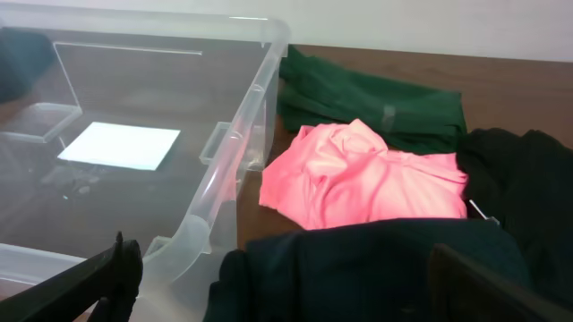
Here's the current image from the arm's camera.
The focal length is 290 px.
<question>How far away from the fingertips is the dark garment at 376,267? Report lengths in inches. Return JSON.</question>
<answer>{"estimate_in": 4.7}</answer>
